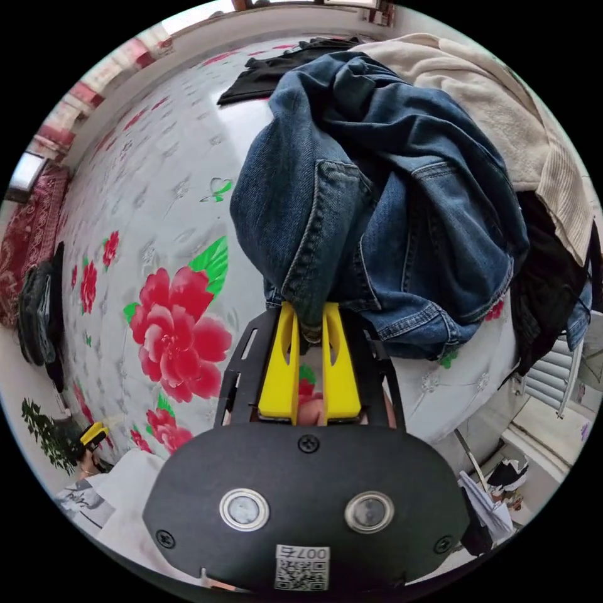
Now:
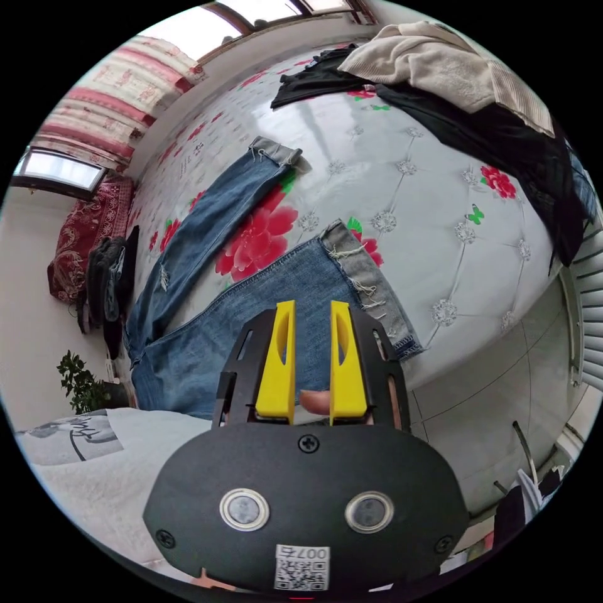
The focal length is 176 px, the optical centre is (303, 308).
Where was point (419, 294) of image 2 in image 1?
hidden
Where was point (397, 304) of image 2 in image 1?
hidden
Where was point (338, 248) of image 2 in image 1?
hidden
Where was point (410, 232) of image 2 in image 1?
hidden
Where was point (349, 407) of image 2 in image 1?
on the gripper
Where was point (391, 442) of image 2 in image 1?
on the gripper
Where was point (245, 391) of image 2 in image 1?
on the gripper
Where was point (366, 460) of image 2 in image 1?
on the gripper
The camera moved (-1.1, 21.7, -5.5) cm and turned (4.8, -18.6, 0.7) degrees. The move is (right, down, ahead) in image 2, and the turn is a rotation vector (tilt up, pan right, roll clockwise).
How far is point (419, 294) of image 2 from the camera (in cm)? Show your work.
In image 1: hidden, so can't triangulate
Estimated depth ≈ 20.0 cm
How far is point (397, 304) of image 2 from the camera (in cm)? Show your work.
In image 1: hidden, so can't triangulate
Estimated depth ≈ 19.8 cm
